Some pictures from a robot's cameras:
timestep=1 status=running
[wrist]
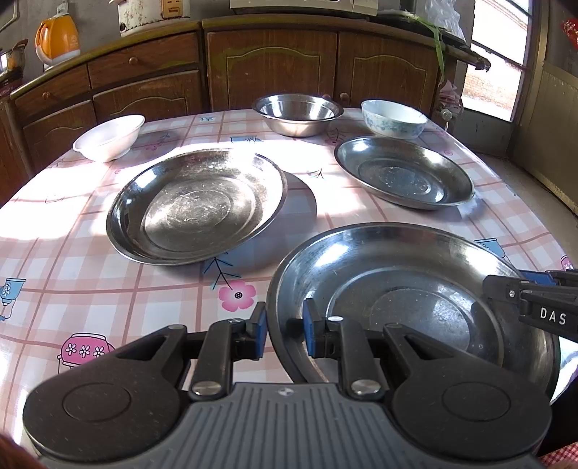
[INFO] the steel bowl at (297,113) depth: 19.8 inches
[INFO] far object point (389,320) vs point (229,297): point (229,297)
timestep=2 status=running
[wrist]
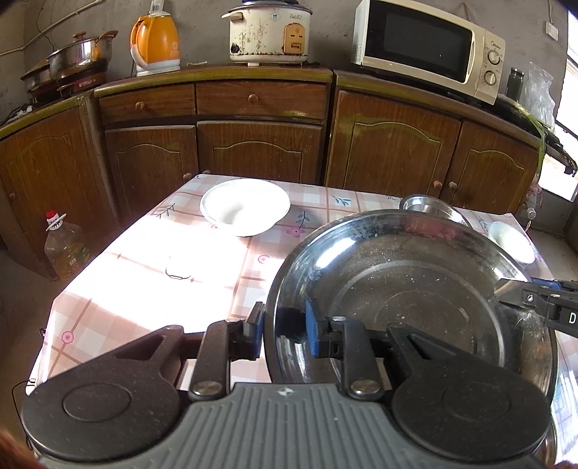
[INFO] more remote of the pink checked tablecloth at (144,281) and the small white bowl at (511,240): the small white bowl
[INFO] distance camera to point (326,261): 7.7 inches
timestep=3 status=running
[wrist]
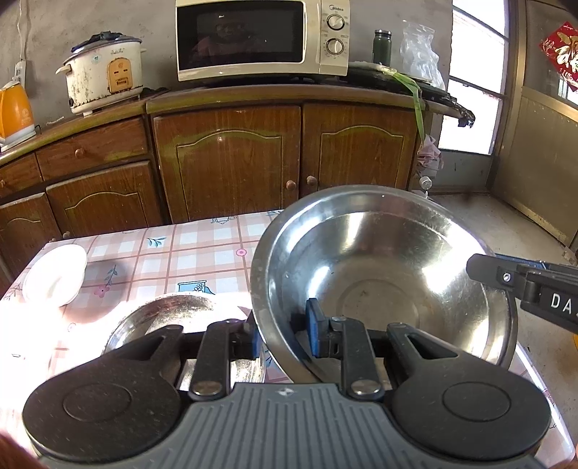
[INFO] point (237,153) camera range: 25.8 inches
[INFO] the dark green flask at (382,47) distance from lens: 28.7 inches
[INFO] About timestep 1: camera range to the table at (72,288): 8.7 inches
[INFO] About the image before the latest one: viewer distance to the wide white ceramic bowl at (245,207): 19.9 inches
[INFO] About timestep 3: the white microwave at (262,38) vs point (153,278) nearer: point (153,278)
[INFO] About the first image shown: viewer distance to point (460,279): 7.6 inches
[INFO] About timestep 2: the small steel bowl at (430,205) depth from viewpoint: 20.4 inches
